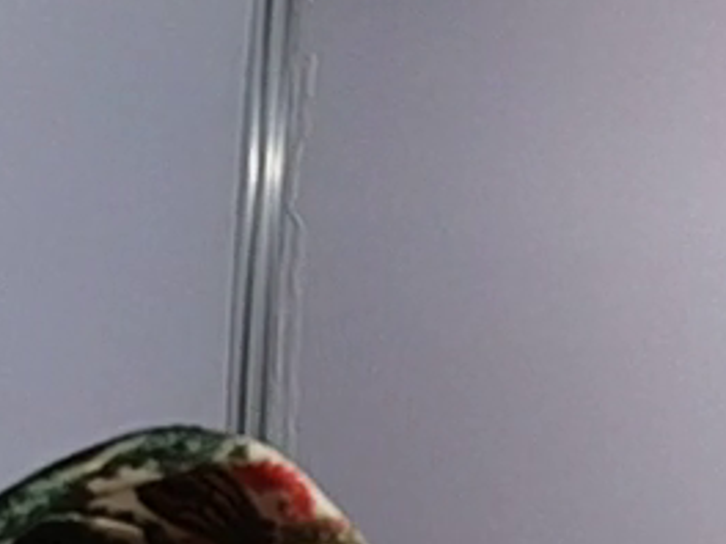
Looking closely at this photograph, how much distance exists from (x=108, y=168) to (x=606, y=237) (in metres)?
0.401

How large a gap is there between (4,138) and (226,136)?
267 mm

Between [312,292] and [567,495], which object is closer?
[567,495]

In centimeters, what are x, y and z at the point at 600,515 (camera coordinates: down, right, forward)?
(20.3, 20.1, 74.2)

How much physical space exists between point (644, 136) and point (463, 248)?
0.602 ft

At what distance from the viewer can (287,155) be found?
86.1 cm

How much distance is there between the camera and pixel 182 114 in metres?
0.769

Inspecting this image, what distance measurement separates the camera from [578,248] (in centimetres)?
75.0

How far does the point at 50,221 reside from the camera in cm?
64.1

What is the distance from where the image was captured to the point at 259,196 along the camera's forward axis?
860mm

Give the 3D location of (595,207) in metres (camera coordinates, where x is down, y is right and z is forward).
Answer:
(-0.054, 0.190, 0.743)

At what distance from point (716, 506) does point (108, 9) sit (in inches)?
24.43

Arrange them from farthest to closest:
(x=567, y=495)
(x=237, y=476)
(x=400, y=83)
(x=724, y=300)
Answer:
(x=400, y=83) → (x=567, y=495) → (x=724, y=300) → (x=237, y=476)

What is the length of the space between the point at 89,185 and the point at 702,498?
0.545 m

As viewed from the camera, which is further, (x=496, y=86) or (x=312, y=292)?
(x=312, y=292)

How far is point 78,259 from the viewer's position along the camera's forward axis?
67.1 centimetres

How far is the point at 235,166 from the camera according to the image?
2.775 feet

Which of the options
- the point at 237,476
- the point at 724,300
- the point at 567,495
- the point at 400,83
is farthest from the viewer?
the point at 400,83

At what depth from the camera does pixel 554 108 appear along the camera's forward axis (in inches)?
29.82

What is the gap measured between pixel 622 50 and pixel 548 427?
321 mm

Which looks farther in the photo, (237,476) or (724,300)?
(724,300)

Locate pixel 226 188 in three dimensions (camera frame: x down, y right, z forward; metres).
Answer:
(-0.077, -0.124, 0.838)

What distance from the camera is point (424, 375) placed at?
2.669 feet
